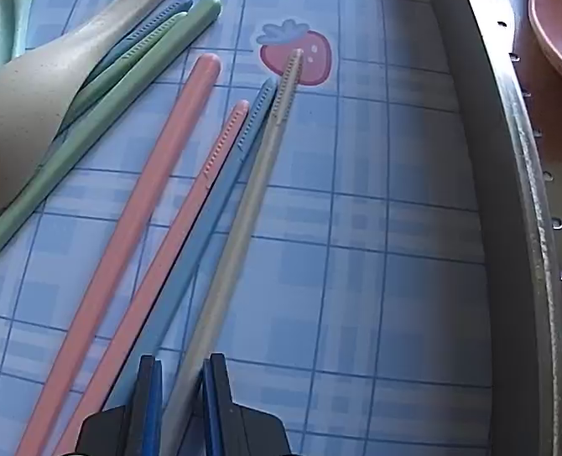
Prompt: Depth to point (361, 213), please.
Response: It's 14.8 cm away.

Prompt: Judging from the image, how far is point (361, 213) from point (171, 206)?
Response: Roughly 5.5 cm.

Prompt: Does the gap between the lens and point (171, 206) exceed 30 cm? Write 1 for yes and 0 for no.
Response: 0

Prompt: How far is point (299, 296) to point (381, 370)?
Response: Best guess: 3.0 cm.

Prompt: Which is closer to where the photo was taken from, point (262, 106) or point (381, 370)?
Response: The nearer one is point (381, 370).

Prompt: Checking: how far is point (144, 121) from my camera right now?
Response: Approximately 15.8 cm.

Prompt: distance from camera to point (110, 229)?
Response: About 14.4 cm from the camera.

